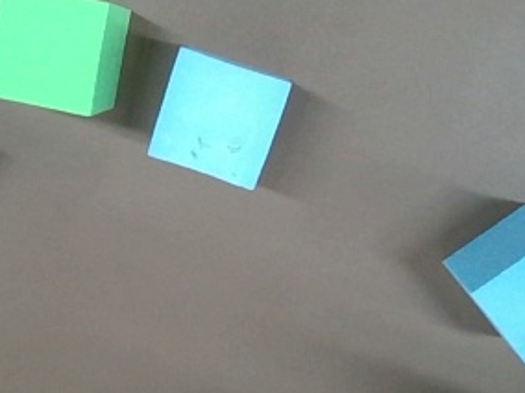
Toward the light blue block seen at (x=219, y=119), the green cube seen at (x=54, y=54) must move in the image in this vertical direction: down.
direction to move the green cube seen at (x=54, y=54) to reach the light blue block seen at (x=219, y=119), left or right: right
